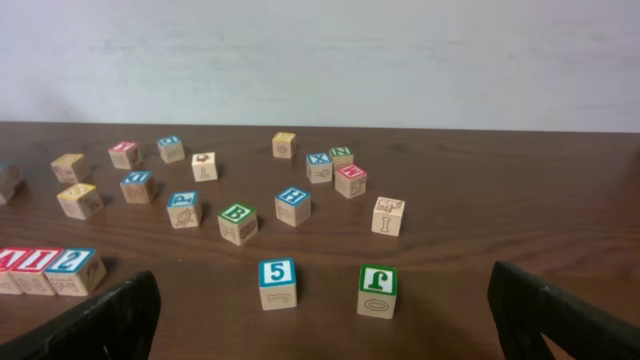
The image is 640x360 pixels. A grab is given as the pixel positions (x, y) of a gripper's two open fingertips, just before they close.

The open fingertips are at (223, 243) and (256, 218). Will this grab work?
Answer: Yes

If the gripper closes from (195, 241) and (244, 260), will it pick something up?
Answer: No

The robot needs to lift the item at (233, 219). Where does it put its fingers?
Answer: [[207, 229], [257, 244]]

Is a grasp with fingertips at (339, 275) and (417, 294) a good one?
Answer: Yes

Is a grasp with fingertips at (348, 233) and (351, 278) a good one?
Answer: No

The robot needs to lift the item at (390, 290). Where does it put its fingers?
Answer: [[346, 292], [406, 302]]

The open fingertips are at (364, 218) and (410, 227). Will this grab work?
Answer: Yes

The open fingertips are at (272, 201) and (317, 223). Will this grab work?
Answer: Yes

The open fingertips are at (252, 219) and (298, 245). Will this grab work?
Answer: No

